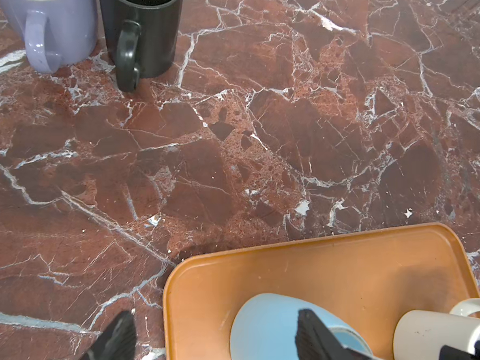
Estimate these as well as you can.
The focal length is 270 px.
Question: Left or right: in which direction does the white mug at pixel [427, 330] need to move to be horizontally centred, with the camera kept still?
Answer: left

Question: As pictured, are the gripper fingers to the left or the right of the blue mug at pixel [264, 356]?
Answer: left

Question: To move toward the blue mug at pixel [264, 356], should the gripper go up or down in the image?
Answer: down

